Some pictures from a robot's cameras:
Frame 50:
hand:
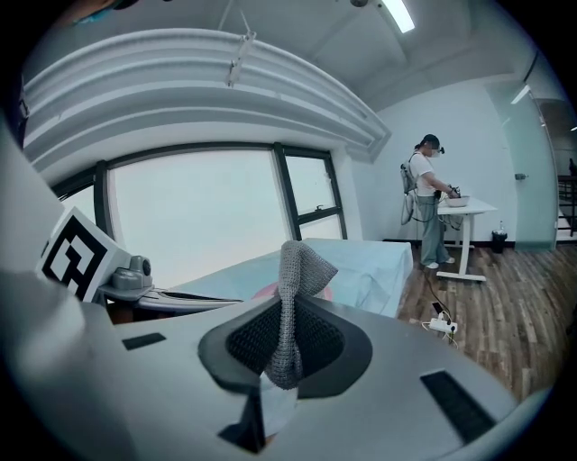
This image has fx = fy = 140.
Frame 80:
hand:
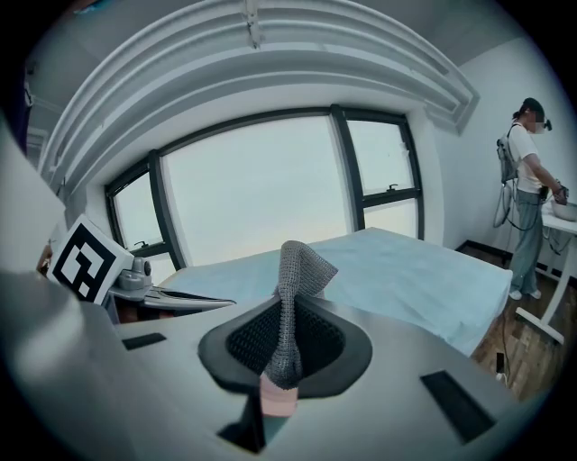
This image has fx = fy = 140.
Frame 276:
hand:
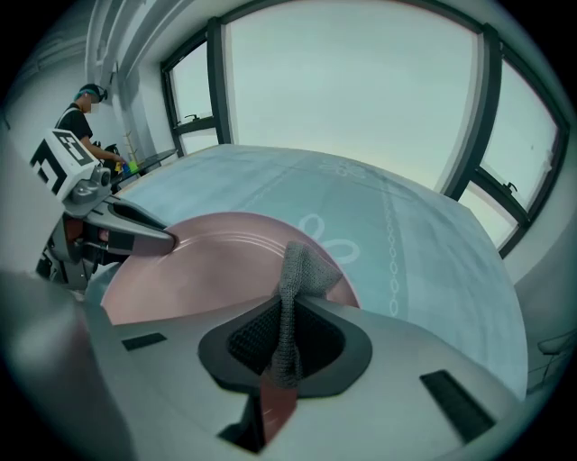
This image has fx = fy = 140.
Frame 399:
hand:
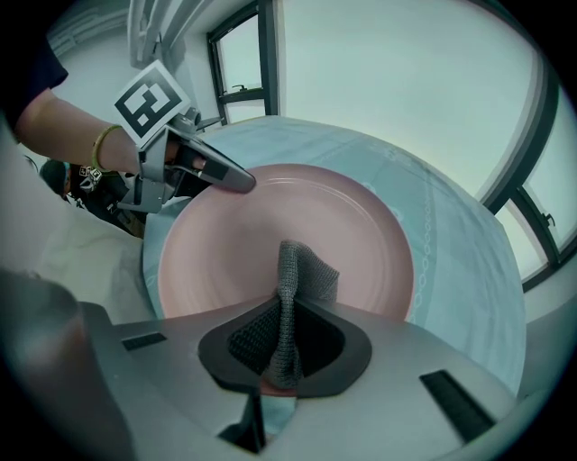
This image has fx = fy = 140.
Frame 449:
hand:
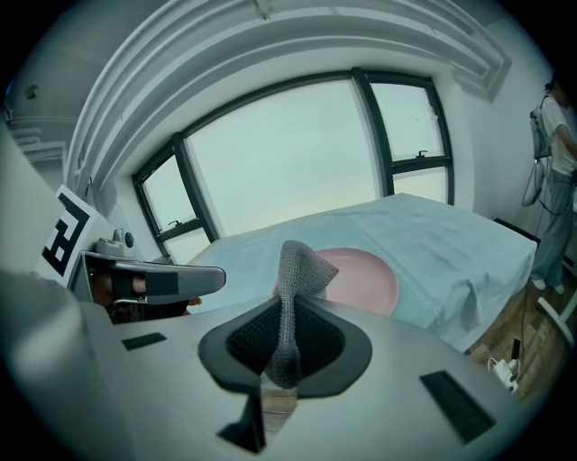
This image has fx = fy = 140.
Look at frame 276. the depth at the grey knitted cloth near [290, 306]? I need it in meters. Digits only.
0.10
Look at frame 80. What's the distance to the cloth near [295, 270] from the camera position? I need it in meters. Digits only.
0.11
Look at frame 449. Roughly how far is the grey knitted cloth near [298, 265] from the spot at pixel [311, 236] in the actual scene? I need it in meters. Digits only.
0.46
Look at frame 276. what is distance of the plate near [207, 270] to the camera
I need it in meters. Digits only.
0.14
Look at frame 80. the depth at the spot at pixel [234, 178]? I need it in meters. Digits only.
1.06
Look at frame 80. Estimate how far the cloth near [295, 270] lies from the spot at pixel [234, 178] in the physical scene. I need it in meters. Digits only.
1.15
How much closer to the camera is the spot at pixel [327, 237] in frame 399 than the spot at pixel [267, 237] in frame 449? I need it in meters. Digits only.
0.55
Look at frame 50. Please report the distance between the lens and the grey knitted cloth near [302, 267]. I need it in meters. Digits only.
0.11
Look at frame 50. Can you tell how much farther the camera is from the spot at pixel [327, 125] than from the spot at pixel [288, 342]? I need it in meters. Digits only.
1.37
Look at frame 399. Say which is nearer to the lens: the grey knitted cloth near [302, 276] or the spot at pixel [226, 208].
grey knitted cloth near [302, 276]
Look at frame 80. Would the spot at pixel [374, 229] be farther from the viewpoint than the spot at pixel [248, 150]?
no
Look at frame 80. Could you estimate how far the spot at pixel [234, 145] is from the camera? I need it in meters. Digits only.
1.01
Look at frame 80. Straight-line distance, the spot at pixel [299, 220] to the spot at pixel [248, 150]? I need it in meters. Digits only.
0.75
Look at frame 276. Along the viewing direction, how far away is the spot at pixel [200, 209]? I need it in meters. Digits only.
0.23
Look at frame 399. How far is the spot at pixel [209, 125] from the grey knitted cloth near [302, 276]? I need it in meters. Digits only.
1.59
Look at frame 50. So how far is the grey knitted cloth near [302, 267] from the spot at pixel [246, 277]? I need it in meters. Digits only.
0.61
